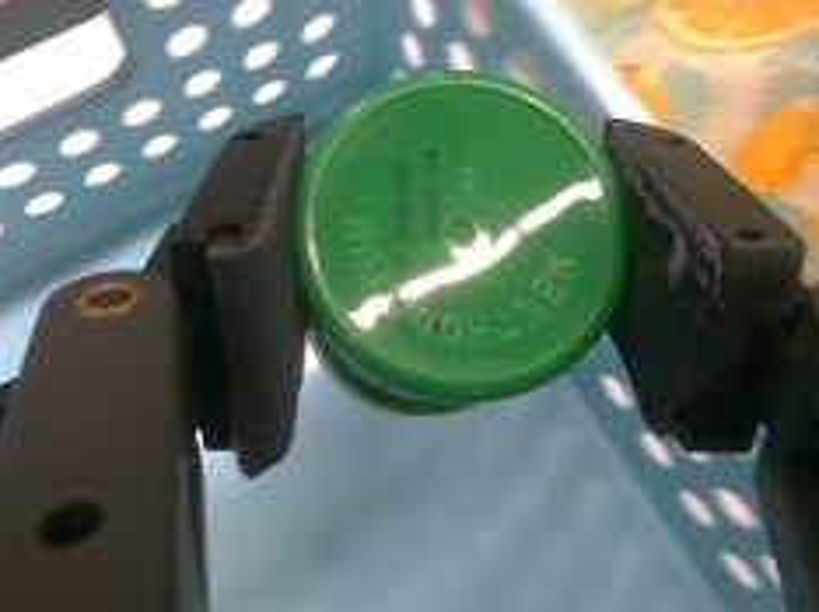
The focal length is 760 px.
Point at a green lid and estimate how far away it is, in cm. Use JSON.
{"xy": [460, 204], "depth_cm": 8.1}
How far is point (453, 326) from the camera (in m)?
0.08
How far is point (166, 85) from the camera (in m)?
0.16
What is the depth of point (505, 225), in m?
0.08
